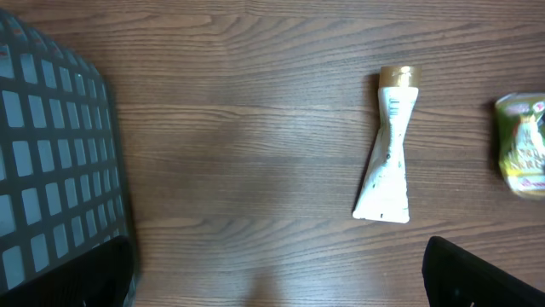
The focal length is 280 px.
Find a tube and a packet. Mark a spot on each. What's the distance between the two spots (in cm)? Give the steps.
Tube: at (383, 204), depth: about 37.6 cm
Packet: at (521, 107), depth: about 36.0 cm
Difference across the image: about 22.0 cm
Depth difference = 37.6 - 36.0 = 1.6 cm
Total distance = sqrt(difference across the image^2 + depth difference^2) = sqrt(22.0^2 + 1.6^2) = 22.1 cm
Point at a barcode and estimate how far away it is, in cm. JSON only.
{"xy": [394, 102], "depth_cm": 33.7}
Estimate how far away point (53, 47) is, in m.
0.261
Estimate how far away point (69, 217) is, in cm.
24.8
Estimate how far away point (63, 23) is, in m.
0.381
